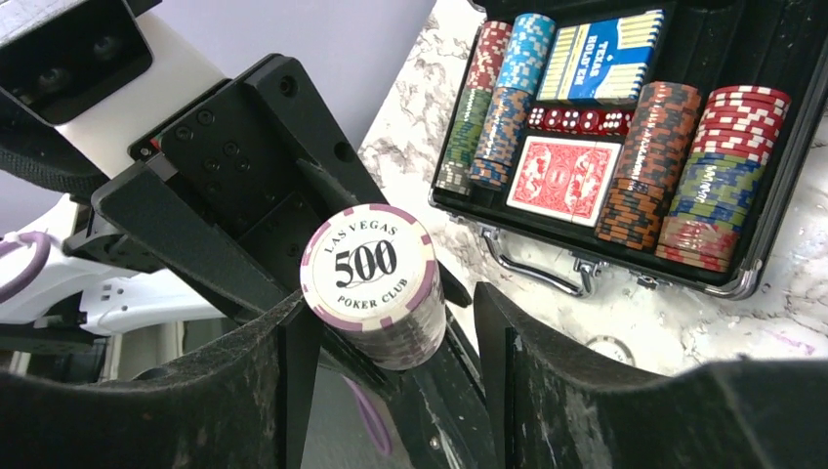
the case handle at (588,268) distance (gripper tips)	209 millimeters
axial distance tip to the red-backed card deck	183 millimeters
the red-backed card deck L/R	Right
